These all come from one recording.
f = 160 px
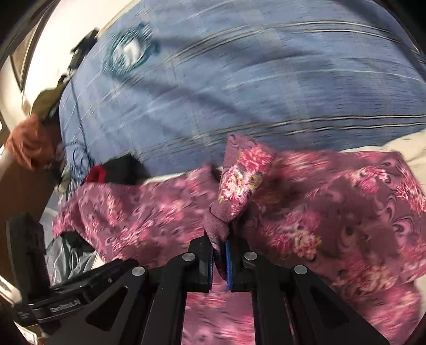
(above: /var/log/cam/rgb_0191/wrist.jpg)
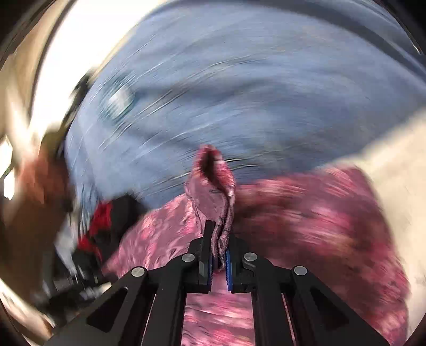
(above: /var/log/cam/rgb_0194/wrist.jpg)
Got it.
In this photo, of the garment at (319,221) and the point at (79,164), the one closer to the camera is the garment at (319,221).
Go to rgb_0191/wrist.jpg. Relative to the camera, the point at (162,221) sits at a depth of 9.7 inches.
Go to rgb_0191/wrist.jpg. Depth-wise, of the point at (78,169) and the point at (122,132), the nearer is the point at (122,132).
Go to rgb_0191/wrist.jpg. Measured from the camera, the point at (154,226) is 9.6 inches away.
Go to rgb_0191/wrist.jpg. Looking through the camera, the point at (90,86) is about 10.2 inches away.
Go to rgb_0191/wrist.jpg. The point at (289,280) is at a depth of 2.5 inches.
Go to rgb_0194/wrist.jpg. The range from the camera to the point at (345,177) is 6.5 inches.
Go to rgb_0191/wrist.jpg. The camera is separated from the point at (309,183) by 7.1 inches.
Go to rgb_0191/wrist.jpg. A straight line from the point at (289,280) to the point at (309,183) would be 5.9 inches long.
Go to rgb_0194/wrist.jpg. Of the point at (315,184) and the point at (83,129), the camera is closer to the point at (315,184).
